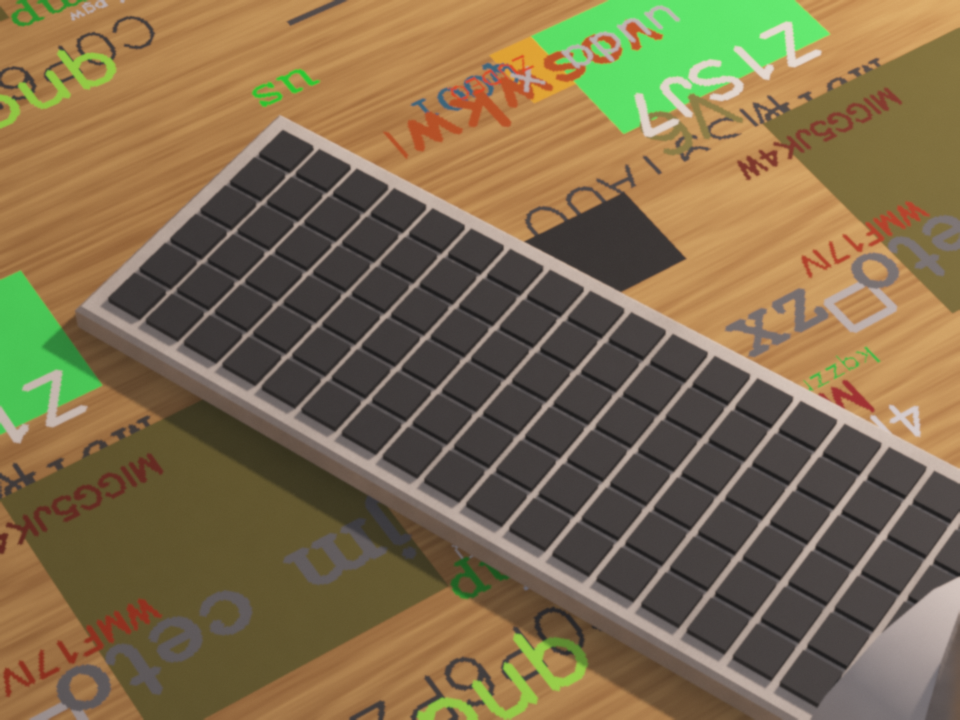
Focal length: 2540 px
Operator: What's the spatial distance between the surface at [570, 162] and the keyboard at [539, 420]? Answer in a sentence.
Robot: That's roughly 150 mm.
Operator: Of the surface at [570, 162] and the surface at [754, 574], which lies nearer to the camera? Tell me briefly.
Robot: The surface at [754, 574], by the look of it.
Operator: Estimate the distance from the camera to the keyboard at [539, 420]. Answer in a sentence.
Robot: I'd estimate 950 mm.
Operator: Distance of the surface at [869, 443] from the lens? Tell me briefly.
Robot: 943 mm or so.
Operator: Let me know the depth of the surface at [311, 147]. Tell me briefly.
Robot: Depth: 1038 mm.
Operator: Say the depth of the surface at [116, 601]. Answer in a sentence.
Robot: I'd estimate 919 mm.
